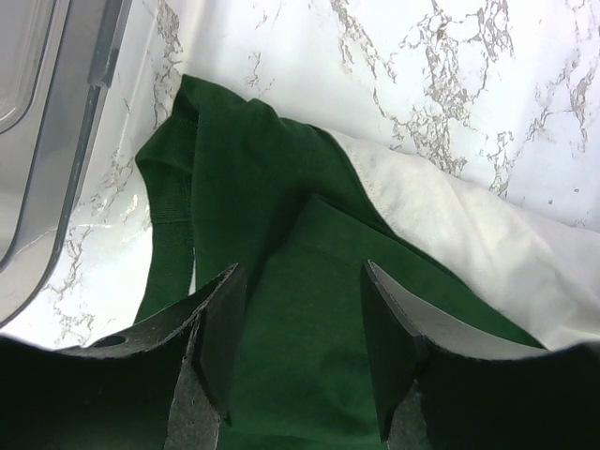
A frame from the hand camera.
Prompt: how far left-right is the green sleeve @ 281,375 relative to the hand
Round it. Reply in plain English.
Response: Roughly 1 cm to the left.

